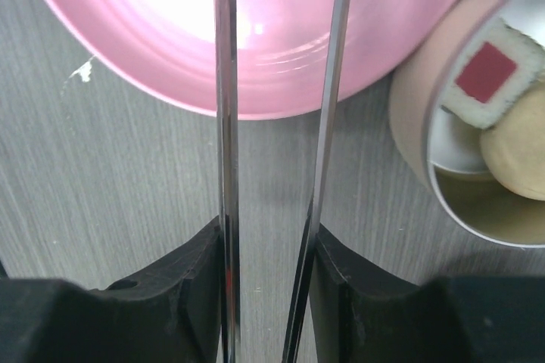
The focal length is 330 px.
Prompt: Measure the sideways offset of the pink plate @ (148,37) from the jaws. Measure in m.
Response: 0.059 m left

Prompt: How far off is the beige disc lid from the hand's fingertips, in m?
Response: 0.132 m

Prompt: What's the range from the camera to the pink plate, in m?
Response: 0.164 m

